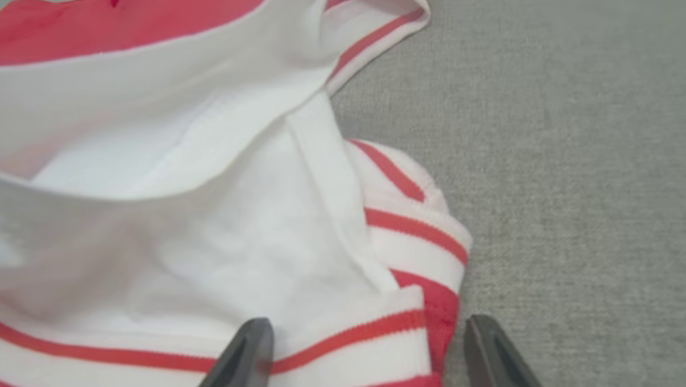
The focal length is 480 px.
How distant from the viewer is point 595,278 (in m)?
0.101

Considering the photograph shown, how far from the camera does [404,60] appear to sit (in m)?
0.183

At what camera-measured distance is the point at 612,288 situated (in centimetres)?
9.8

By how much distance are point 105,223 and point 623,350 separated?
0.111m

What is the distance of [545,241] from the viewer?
0.362 ft

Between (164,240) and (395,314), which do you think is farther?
(164,240)

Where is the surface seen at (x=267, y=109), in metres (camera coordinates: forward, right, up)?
(0.124, -0.018, 0.020)

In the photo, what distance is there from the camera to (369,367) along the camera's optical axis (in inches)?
3.33

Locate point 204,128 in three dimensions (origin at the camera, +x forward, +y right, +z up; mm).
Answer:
(123, -34, 15)

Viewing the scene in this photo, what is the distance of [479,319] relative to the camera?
94mm

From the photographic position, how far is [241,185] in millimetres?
112

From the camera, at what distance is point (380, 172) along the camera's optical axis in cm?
11.5

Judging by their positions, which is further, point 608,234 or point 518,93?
point 518,93

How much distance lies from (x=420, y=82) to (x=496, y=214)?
66 millimetres

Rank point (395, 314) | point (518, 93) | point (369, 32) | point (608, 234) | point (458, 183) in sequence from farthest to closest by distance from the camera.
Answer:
point (369, 32)
point (518, 93)
point (458, 183)
point (608, 234)
point (395, 314)

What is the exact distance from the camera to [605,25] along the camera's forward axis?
0.583 ft

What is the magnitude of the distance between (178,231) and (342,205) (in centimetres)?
3.8

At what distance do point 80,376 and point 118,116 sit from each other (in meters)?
0.064

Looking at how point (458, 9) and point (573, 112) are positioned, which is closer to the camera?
point (573, 112)

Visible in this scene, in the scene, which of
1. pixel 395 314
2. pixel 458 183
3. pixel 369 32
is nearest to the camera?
pixel 395 314

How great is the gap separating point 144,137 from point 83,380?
6.0cm

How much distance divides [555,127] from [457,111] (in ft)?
0.097

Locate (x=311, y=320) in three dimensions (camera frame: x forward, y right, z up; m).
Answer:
(0.097, -0.007, -0.026)
